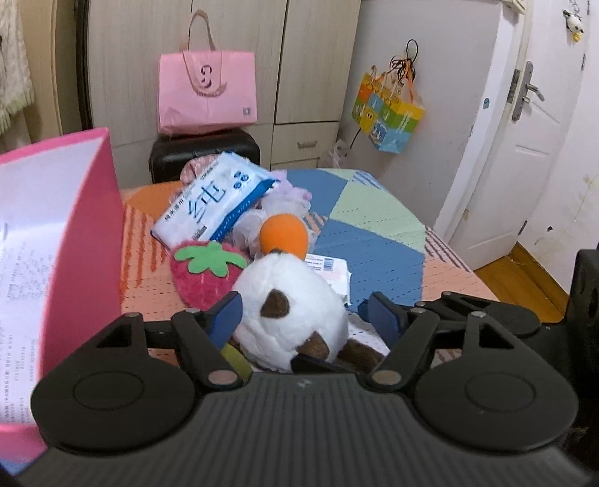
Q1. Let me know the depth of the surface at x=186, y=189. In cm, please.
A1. I'd say 27.3 cm.

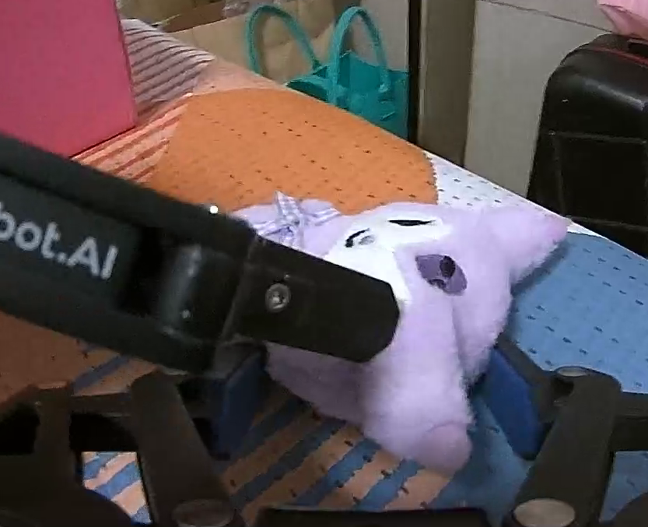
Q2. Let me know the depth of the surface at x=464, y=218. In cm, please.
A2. I'd say 16.0 cm.

